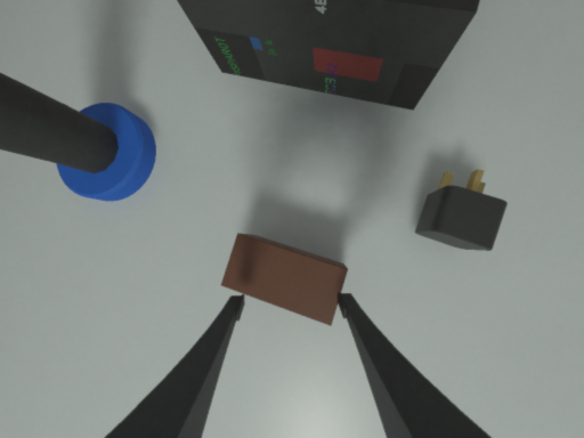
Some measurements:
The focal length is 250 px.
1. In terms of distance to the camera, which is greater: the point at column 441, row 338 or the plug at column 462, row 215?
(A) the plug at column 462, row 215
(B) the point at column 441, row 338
(B) the point at column 441, row 338
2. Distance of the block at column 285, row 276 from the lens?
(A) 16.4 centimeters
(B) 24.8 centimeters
(A) 16.4 centimeters
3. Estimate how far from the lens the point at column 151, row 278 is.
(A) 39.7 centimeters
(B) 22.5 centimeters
(B) 22.5 centimeters
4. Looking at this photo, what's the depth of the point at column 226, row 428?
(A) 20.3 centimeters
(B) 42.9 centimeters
(A) 20.3 centimeters
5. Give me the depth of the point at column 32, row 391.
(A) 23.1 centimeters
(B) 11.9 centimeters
(A) 23.1 centimeters
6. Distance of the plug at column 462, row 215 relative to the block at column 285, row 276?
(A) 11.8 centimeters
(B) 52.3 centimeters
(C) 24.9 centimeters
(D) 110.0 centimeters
(A) 11.8 centimeters
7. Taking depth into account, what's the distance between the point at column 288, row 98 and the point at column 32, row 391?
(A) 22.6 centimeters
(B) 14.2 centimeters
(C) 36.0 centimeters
(C) 36.0 centimeters
